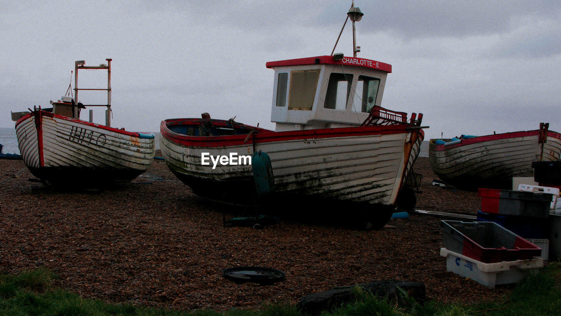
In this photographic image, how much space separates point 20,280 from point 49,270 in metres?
0.45

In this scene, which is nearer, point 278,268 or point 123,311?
point 123,311

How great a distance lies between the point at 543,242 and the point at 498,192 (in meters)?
0.78

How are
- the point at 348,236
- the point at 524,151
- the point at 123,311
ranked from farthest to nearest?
the point at 524,151 > the point at 348,236 > the point at 123,311

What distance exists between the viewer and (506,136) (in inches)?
505

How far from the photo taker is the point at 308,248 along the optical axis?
627cm

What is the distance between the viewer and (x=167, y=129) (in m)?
10.7

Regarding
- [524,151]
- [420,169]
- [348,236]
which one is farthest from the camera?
[420,169]

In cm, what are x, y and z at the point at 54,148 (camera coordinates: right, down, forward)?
(-481, -21, 986)

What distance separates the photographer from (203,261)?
210 inches

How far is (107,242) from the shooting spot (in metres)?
5.88

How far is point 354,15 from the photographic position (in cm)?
961

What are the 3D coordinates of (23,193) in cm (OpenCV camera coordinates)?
(-543, 75, 980)

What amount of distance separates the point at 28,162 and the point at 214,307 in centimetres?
816

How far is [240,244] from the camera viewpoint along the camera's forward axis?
20.7ft

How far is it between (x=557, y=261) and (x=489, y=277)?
5.19 feet

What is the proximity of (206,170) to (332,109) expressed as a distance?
2699 mm

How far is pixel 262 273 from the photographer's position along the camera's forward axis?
4.97 meters

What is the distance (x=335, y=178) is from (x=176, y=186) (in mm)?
6973

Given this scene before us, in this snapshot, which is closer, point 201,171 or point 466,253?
point 466,253

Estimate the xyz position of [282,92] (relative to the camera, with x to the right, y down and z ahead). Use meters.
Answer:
(0.03, -1.30, 9.30)

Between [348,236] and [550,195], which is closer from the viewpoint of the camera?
[550,195]

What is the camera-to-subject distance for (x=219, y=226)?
7.56 metres
